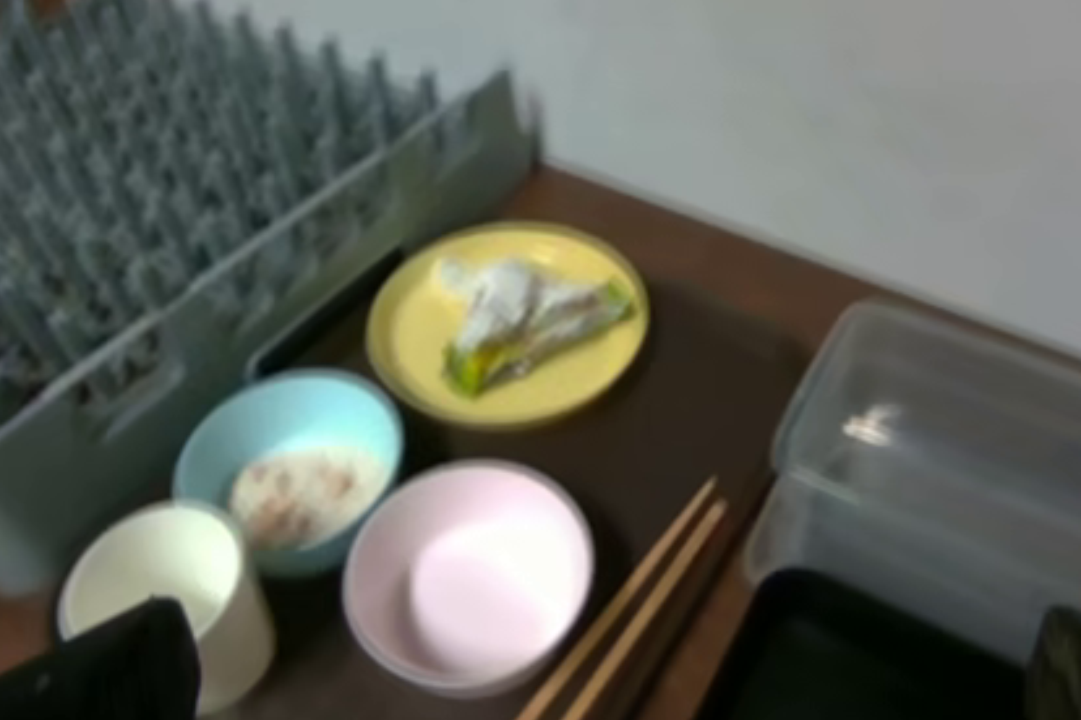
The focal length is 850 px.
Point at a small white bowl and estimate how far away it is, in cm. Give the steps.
Position in the image: (466, 583)
Endpoints: (399, 677), (535, 473)
Size in the image = sqrt((535 - 399)**2 + (677 - 473)**2) = 245 px
Physical size ~ 11.9 cm
Depth = focal length * physical size / size in the image = 850 * 11.9 / 245 = 41.3 cm
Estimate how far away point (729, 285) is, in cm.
62.1
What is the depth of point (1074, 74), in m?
0.466
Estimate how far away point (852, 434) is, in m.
0.518
